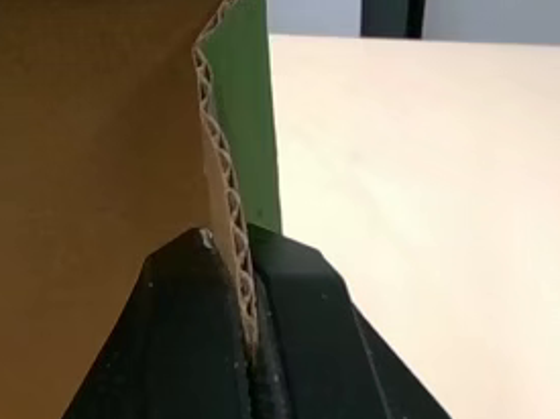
Pixel (11, 192) and pixel (241, 247): which is further from the camera?
Answer: pixel (11, 192)
Please report how much more distance separates the camera from pixel (155, 15) than from pixel (204, 326). Give it in metres. Leave out the unit.
Answer: 0.022
Tell me how far into the scene pixel (369, 405) sits, measured from the camera. Give it in metres. Leave out the unit.
Answer: 0.067
Depth estimate for pixel (220, 228), please. Give it in metres. Leave out the unit.
Answer: 0.081
depth from camera for pixel (43, 70)
Give it in metres. Leave out the unit.
Answer: 0.101
Let me check the distance from pixel (43, 70) to pixel (241, 247). Give it in metres. Leave out the unit.
Answer: 0.041
